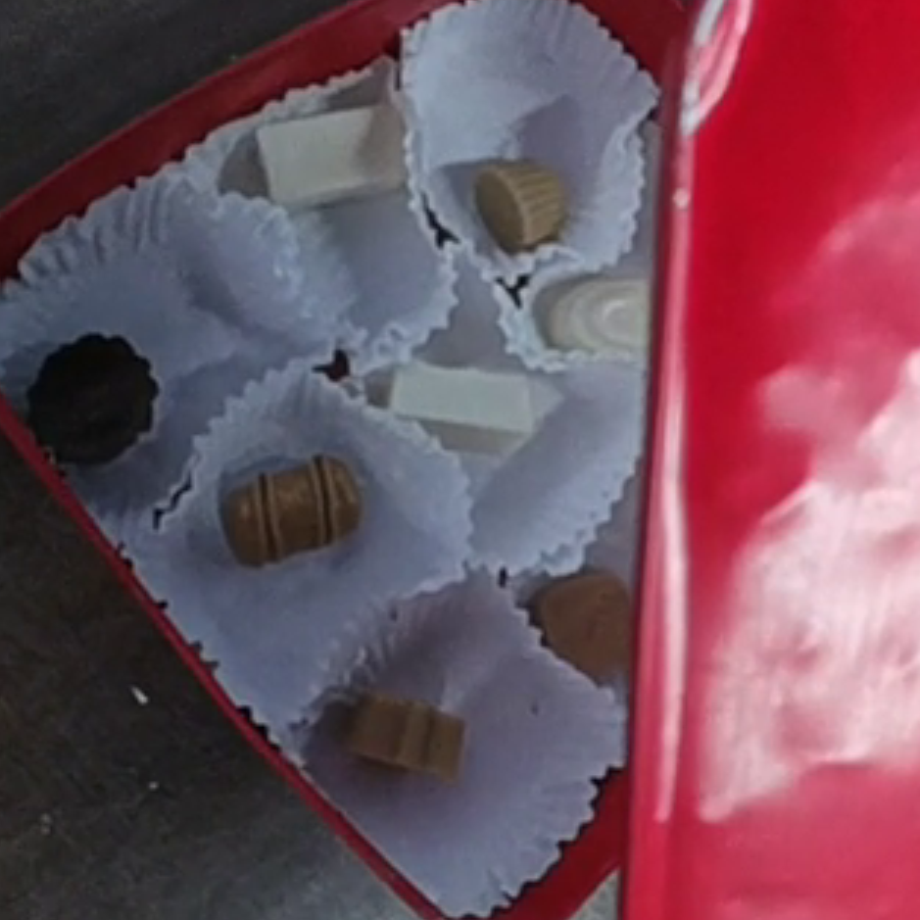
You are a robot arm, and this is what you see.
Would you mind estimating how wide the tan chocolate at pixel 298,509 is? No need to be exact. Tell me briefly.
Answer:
Looks like 2 cm.
